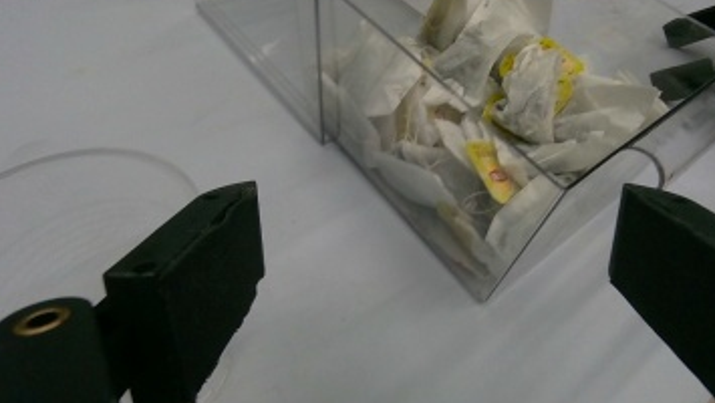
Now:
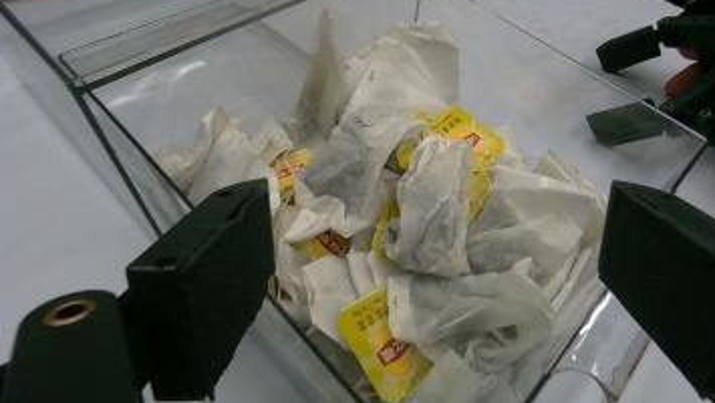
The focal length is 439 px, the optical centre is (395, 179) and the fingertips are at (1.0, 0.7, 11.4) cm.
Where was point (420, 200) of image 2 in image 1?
[522, 85]
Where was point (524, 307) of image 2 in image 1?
[599, 150]
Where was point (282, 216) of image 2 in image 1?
[418, 89]
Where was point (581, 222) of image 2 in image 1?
[644, 111]
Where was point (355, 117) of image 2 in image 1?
[475, 28]
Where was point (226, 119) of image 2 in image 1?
[375, 26]
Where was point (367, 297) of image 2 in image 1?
[481, 140]
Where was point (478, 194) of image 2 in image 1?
[562, 96]
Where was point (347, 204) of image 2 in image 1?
[465, 87]
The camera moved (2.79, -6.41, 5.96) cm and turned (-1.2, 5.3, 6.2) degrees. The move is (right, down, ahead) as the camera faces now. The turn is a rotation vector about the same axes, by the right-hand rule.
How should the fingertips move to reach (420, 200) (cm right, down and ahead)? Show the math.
In image 1: (522, 85)
Lens distortion: small
Corrected for the turn = (522, 85) rotated by (1.2, -5.3, -6.2) degrees = (469, 67)
Parallax in y = 67 − 200 = -133 px
Pixels from centre = 67 − 179 = -112 px
Depth = (focal length × move down − pixels from centre × move ahead) / parallax = (439 × (-6.41) − (-112) × 5.96) / (-133) = (-2813.99 − (-667.52)) / (-133) = -2146.47 / (-133) = 16.1 cm
Right of the camera = (x − centre x) × depth / focal length = (420 − 395) × 16.1 / 439 = 0.9 cm
Down from the camera = (y − centre y) × depth / focal length = (200 − 179) × 16.1 / 439 = 0.8 cm
From the fingertips = (right, down, depth) − fingertips = (0.9, 0.8, 16.1) − (1.0, 0.7, 11.4) = (-0.1, 0.1, 4.7) cm
Is that point where the fingertips would close? no
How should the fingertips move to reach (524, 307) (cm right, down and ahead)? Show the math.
In image 1: (599, 150)
Lens distortion: small
Corrected for the turn = (599, 150) rotated by (1.2, -5.3, -6.2) degrees = (547, 123)
Parallax in y = 123 − 307 = -184 px
Pixels from centre = 123 − 179 = -56 px
Depth = (focal length × move down − pixels from centre × move ahead) / parallax = (439 × (-6.41) − (-56) × 5.96) / (-184) = (-2813.99 − (-333.76)) / (-184) = -2480.23 / (-184) = 13.5 cm
Right of the camera = (x − centre x) × depth / focal length = (524 − 395) × 13.5 / 439 = 4.0 cm
Down from the camera = (y − centre y) × depth / focal length = (307 − 179) × 13.5 / 439 = 3.9 cm
From the fingertips = (right, down, depth) − fingertips = (4.0, 3.9, 13.5) − (1.0, 0.7, 11.4) = (3.0, 3.2, 2.1) cm
Is that point where the fingertips would close? no
